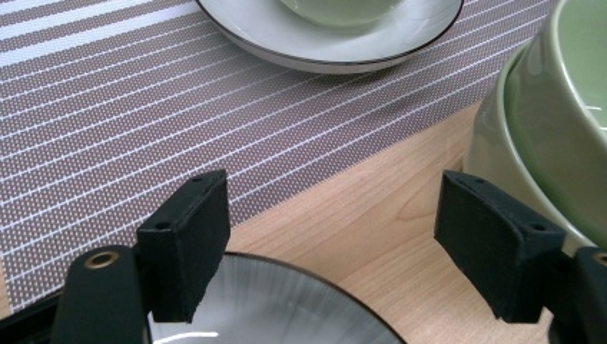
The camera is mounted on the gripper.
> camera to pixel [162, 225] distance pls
6.8 centimetres
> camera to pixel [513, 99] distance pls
11.4 centimetres
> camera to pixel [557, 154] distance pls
9.5 centimetres
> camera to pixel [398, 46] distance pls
20.1 centimetres
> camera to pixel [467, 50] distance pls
22.3 centimetres
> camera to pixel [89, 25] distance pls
20.1 centimetres
